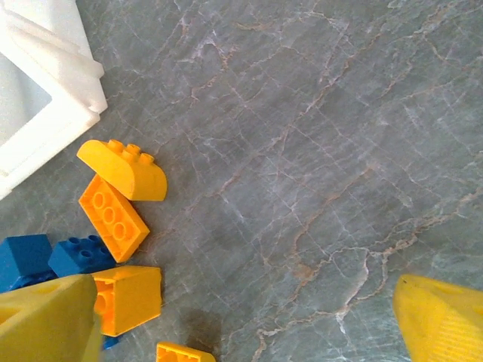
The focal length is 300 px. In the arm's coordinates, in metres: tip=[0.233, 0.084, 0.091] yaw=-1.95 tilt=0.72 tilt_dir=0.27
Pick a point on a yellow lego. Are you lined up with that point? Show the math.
Yellow lego: at (128, 302)
Spot straight below the gripper: (312, 254)
Offset right in the picture ≈ -0.102 m
Offset up in the picture ≈ -0.030 m
Picture right, in the arm's axes = (cos(yaw), sin(yaw)) = (cos(-1.95), sin(-1.95)) = (-0.370, -0.929)
Picture up, in the arm's axes = (-sin(yaw), cos(yaw)) = (0.929, -0.370)
Move = offset right × picture right + offset up × picture up = -0.102 × (-0.370, -0.929) + (-0.030) × (0.929, -0.370) = (0.010, 0.106) m
Target = tip + move = (0.233, 0.084) + (0.010, 0.106) = (0.243, 0.190) m
Length of the move = √(0.010² + 0.106²) = 0.106 m
Lined up (within 0.02 m)? 0.106 ≥ 0.02, so no
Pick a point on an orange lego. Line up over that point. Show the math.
Orange lego: at (130, 170)
Spot straight below the gripper: (312, 254)
Offset right in the picture ≈ -0.105 m
Offset up in the picture ≈ 0.050 m
Picture right, in the arm's axes = (cos(yaw), sin(yaw)) = (cos(-1.95), sin(-1.95)) = (-0.370, -0.929)
Picture up, in the arm's axes = (-sin(yaw), cos(yaw)) = (0.929, -0.370)
Move = offset right × picture right + offset up × picture up = -0.105 × (-0.370, -0.929) + 0.050 × (0.929, -0.370) = (0.085, 0.079) m
Target = tip + move = (0.233, 0.084) + (0.085, 0.079) = (0.318, 0.163) m
Length of the move = √(0.085² + 0.079²) = 0.116 m
Lined up to begin with (within 0.02 m)? 0.116 ≥ 0.02, so no
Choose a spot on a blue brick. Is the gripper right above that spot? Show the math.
Blue brick: at (74, 256)
Spot straight below the gripper: (312, 254)
Offset right in the picture ≈ -0.161 m
Offset up in the picture ≈ -0.007 m
Picture right, in the arm's axes = (cos(yaw), sin(yaw)) = (cos(-1.95), sin(-1.95)) = (-0.370, -0.929)
Picture up, in the arm's axes = (-sin(yaw), cos(yaw)) = (0.929, -0.370)
Move = offset right × picture right + offset up × picture up = -0.161 × (-0.370, -0.929) + (-0.007) × (0.929, -0.370) = (0.053, 0.152) m
Target = tip + move = (0.233, 0.084) + (0.053, 0.152) = (0.286, 0.236) m
Length of the move = √(0.053² + 0.152²) = 0.161 m
Lined up (within 0.02 m)? 0.161 ≥ 0.02, so no
